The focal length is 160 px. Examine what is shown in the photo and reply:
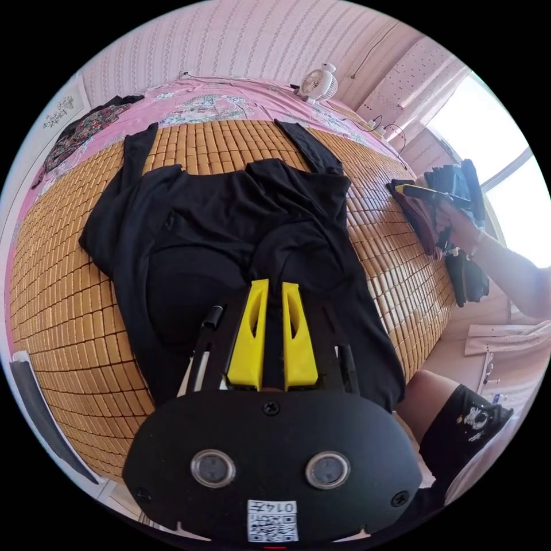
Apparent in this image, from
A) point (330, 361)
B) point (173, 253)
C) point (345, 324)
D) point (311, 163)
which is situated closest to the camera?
point (330, 361)

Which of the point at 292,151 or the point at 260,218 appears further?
the point at 292,151

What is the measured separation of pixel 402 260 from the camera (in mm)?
335

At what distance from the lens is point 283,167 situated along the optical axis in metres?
0.278

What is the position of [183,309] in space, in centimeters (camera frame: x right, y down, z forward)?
(-10.6, 3.2, 16.2)

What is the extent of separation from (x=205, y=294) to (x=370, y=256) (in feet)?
1.005

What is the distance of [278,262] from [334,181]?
0.789 feet

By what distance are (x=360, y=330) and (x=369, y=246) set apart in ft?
0.589

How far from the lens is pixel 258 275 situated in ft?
0.651

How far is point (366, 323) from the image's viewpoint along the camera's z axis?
9.43 inches

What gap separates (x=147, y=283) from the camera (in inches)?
6.21

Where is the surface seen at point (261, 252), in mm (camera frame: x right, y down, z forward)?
(-21, -37, 205)

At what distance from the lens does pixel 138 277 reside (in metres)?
0.154

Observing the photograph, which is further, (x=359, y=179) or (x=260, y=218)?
(x=359, y=179)

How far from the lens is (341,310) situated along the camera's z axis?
0.762 ft

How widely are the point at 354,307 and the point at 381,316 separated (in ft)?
0.277

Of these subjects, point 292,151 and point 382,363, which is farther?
point 292,151

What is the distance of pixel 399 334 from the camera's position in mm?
272

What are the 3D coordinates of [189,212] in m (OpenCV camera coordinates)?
(-0.130, -0.100, 0.203)

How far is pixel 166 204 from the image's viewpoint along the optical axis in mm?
193

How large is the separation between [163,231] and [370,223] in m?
0.409

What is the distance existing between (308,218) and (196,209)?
0.179 meters

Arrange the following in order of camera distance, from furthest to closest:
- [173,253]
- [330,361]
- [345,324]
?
[345,324] > [173,253] > [330,361]
